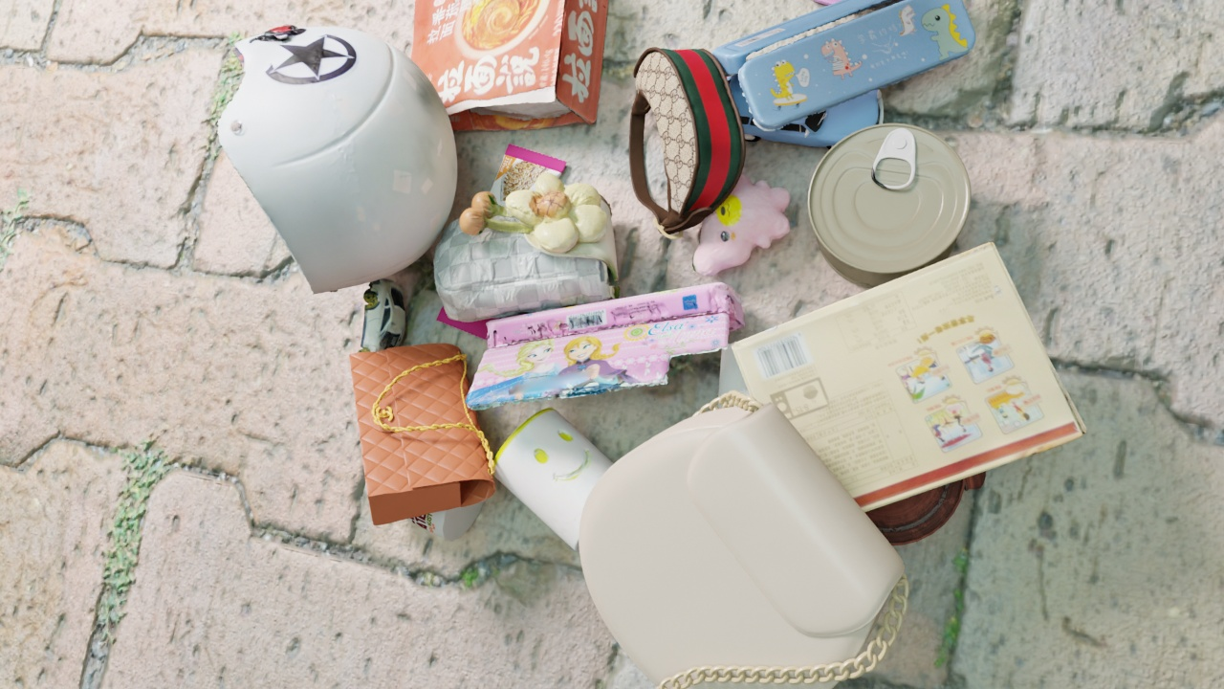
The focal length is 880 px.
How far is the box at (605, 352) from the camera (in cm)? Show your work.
Opposite edges: (476, 368), (742, 324)
Physical size ≈ 23.5 cm
Size in pixels = √((742 − 476)² + (368 − 324)²) = 270 px
Distance = focal length × physical size ÷ size in pixels = 880 × 23.5 ÷ 270 = 76.6 cm
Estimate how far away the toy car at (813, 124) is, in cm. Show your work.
Opposite edges: (735, 103), (883, 119)
Physical size ≈ 13.6 cm
Size in pixels = √((883 − 735)² + (119 − 103)²) = 149 px
Distance = focal length × physical size ÷ size in pixels = 880 × 13.6 ÷ 149 = 80.3 cm
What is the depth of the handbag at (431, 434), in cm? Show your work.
Opposite edges: (409, 345), (436, 512)
Physical size ≈ 15.5 cm
Size in pixels = √((436 − 409)² + (512 − 345)²) = 169 px
Distance = focal length × physical size ÷ size in pixels = 880 × 15.5 ÷ 169 = 80.7 cm
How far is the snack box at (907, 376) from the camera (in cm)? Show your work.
Opposite edges: (748, 394), (1017, 289)
Physical size ≈ 21.9 cm
Size in pixels = √((1017 − 748)² + (394 − 289)²) = 289 px
Distance = focal length × physical size ÷ size in pixels = 880 × 21.9 ÷ 289 = 66.7 cm
